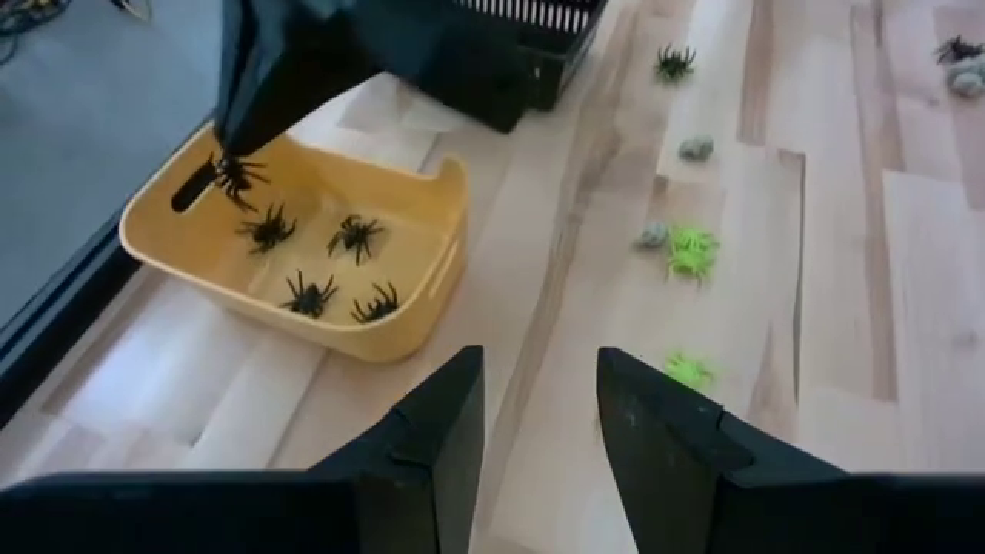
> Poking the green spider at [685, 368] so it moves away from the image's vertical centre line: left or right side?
left
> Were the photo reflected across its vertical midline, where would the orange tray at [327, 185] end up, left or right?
right
